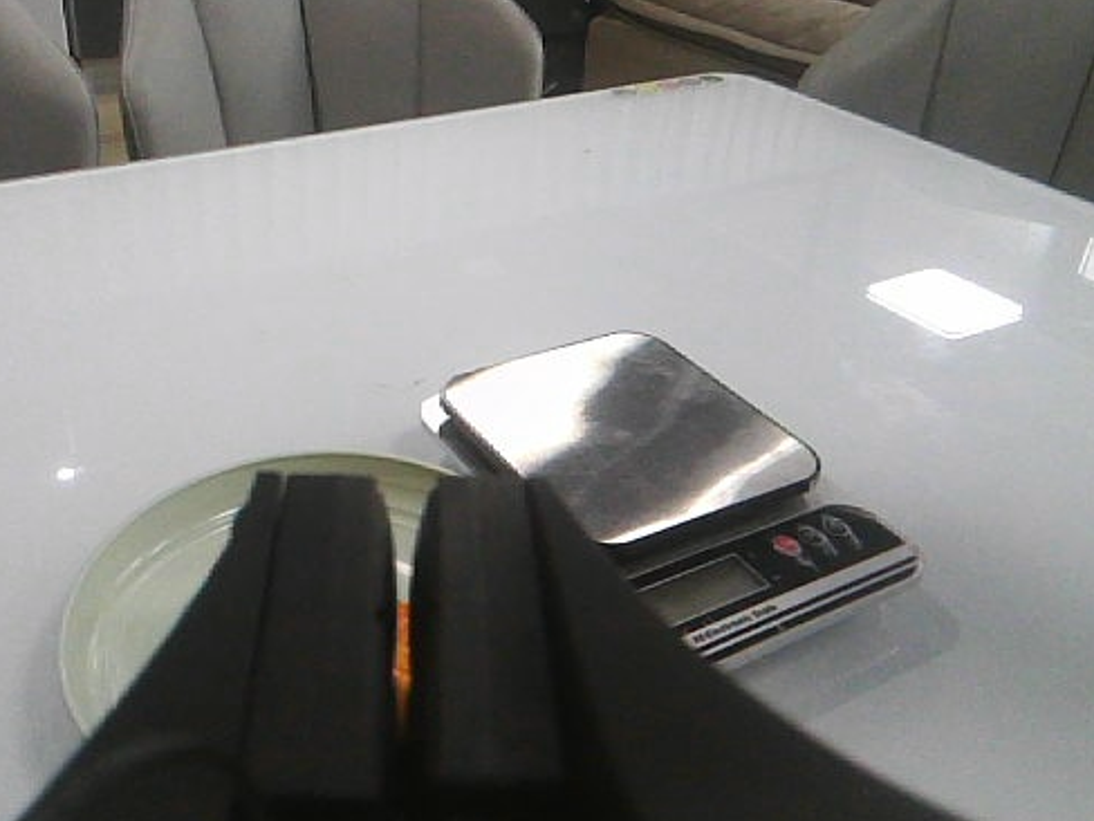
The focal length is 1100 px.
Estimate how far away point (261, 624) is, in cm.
8.7
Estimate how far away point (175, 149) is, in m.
1.13
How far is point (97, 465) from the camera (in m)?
0.55
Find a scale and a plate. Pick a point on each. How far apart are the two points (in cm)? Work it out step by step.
Scale: pixel (669, 467), depth: about 49.5 cm
Plate: pixel (142, 579), depth: about 45.5 cm
Difference across the image: about 23.0 cm
Depth difference = 49.5 - 45.5 = 4.0 cm
Straight-line distance = sqrt(difference across the image^2 + depth difference^2) = sqrt(23.0^2 + 4.0^2) = 23.3 cm
